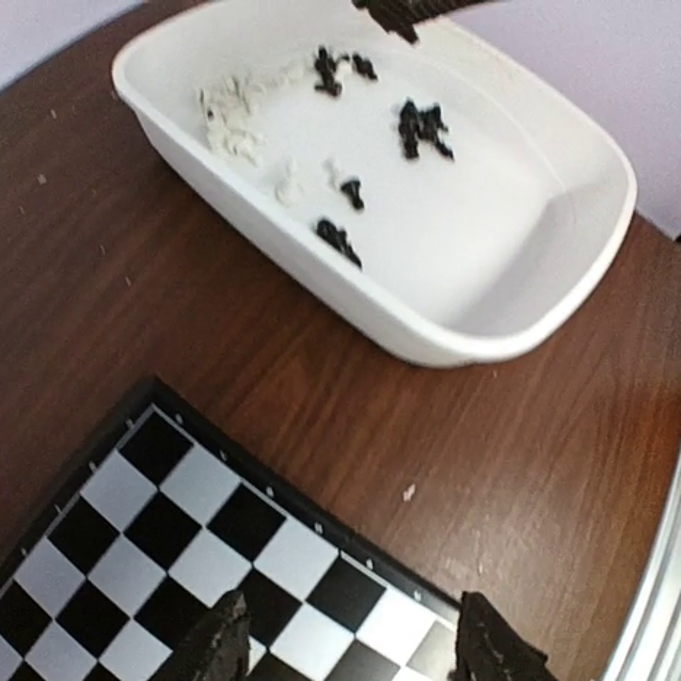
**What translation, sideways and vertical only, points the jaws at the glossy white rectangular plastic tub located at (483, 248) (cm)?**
Right: 10 centimeters; up: 2 centimeters.

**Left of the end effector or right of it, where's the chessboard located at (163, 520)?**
Left.

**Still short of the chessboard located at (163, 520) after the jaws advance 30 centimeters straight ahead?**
No.

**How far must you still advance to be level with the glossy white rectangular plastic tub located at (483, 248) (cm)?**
30 centimeters.

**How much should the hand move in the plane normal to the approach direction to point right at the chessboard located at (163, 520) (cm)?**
Left: 10 centimeters; down: 8 centimeters.

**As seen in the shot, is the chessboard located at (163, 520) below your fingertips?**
No.

